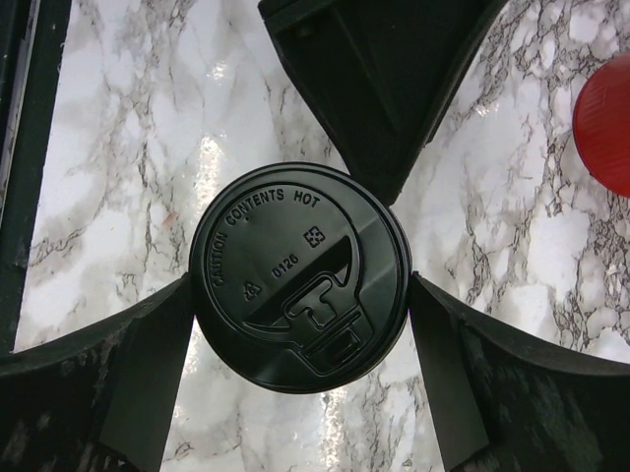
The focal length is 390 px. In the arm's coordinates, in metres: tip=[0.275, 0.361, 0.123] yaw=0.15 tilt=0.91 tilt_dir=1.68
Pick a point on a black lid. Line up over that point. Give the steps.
Black lid: at (300, 260)
Spot straight below the gripper: (301, 289)
Gap right in the image ≈ 0.000 m
Gap up in the image ≈ 0.011 m
Image right, in the arm's axes = (cos(yaw), sin(yaw)) = (cos(0.15), sin(0.15)) = (0.989, 0.149)
Image up, in the arm's axes = (-sin(yaw), cos(yaw)) = (-0.149, 0.989)
Move = gap right × image right + gap up × image up = 0.000 × (0.989, 0.149) + 0.011 × (-0.149, 0.989) = (-0.002, 0.011) m
New position = tip + move = (0.275, 0.361) + (-0.002, 0.011) = (0.273, 0.372) m
Length of the move = √((-0.002)² + 0.011²) = 0.011 m
Already lined up (within 0.02 m)? 0.011 < 0.02, so yes
